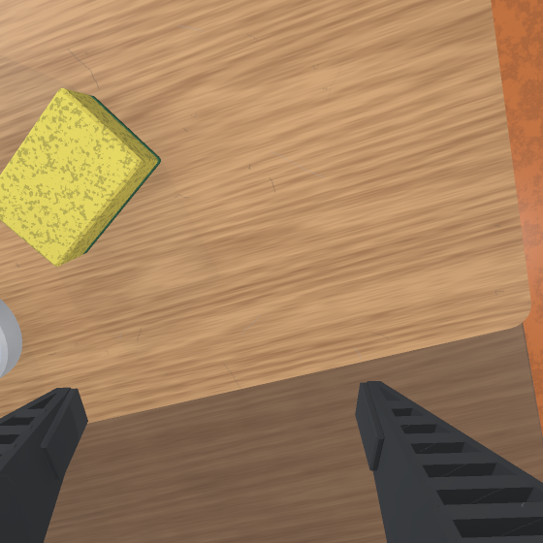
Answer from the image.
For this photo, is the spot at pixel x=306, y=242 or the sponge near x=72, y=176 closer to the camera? The sponge near x=72, y=176 is nearer the lens.
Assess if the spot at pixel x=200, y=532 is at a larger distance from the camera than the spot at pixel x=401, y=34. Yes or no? Yes.
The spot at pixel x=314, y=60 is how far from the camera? The spot at pixel x=314, y=60 sits about 0.253 metres away.
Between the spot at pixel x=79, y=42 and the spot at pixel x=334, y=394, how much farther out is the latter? Approximately 0.063 metres.
